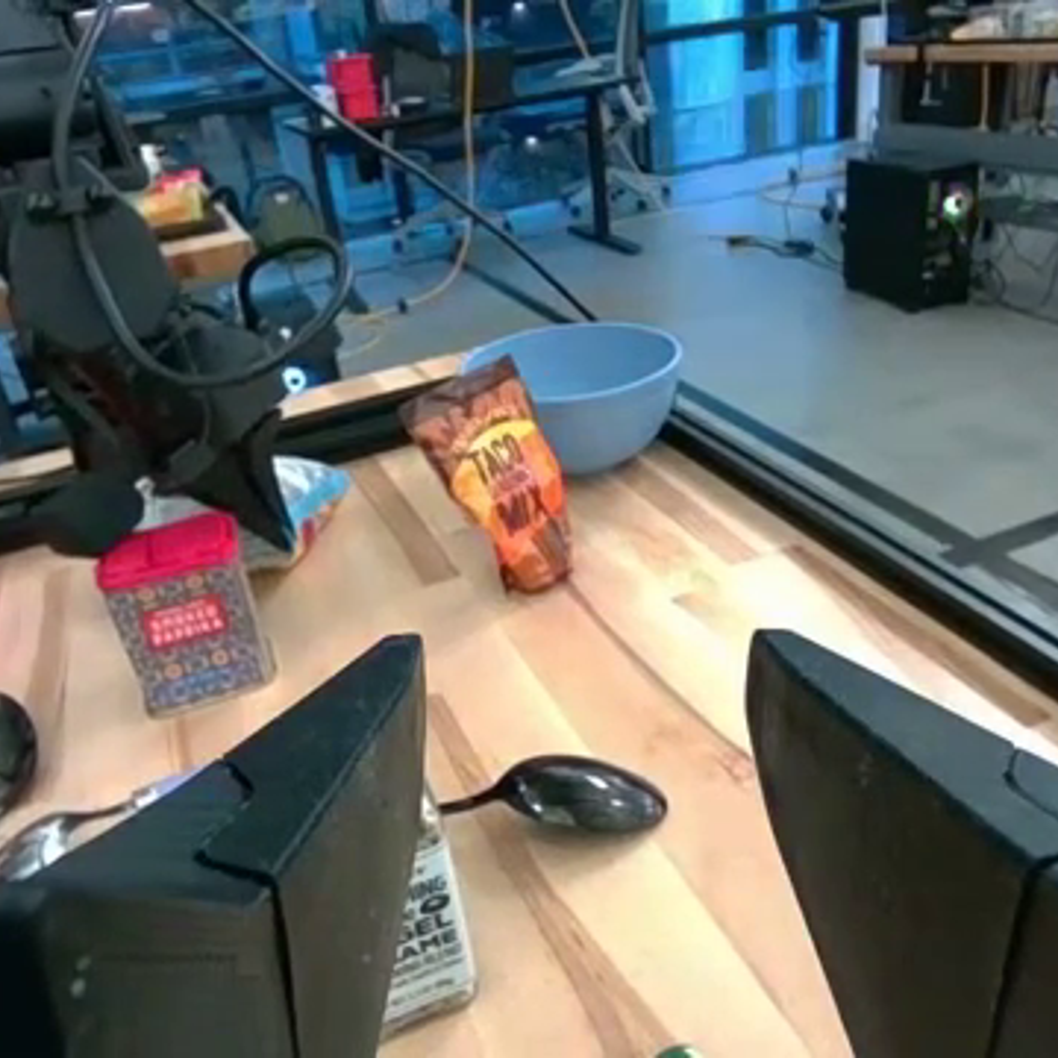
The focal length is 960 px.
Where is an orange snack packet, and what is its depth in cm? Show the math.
Position in the image: (471, 424)
Opposite edges: (452, 379), (553, 582)
Span in pixels = √((553 − 452)² + (582 − 379)²) = 227 px
True span ≈ 12.2 cm
Depth = focal length × true span / span in pixels = 960 × 12.2 / 227 = 51.6 cm
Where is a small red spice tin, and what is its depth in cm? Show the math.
Position in the image: (171, 574)
Opposite edges: (160, 529), (211, 698)
Span in pixels = √((211 − 160)² + (698 − 529)²) = 177 px
True span ≈ 8.7 cm
Depth = focal length × true span / span in pixels = 960 × 8.7 / 177 = 47.2 cm
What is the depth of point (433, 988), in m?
0.30
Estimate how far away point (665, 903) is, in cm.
34.0
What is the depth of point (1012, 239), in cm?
343.0
